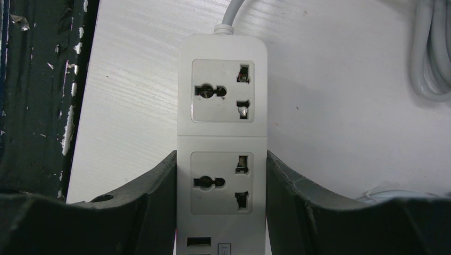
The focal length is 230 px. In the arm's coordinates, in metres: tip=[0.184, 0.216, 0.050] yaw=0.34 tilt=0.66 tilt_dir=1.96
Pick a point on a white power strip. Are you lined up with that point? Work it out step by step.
White power strip: at (222, 133)
Going straight down, the gripper lands at: (221, 154)
Gap right in the image ≈ 0.002 m
Gap up in the image ≈ 0.020 m
Image right, in the arm's axes = (cos(yaw), sin(yaw)) = (cos(0.34), sin(0.34)) = (0.943, 0.333)
Image up, in the arm's axes = (-sin(yaw), cos(yaw)) = (-0.333, 0.943)
Move = gap right × image right + gap up × image up = 0.002 × (0.943, 0.333) + 0.020 × (-0.333, 0.943) = (-0.005, 0.020) m
New position = tip + move = (0.184, 0.216) + (-0.005, 0.020) = (0.179, 0.236) m
Length of the move = √((-0.005)² + 0.020²) = 0.021 m
Lined up (within 0.02 m)? 0.021 ≥ 0.02, so no
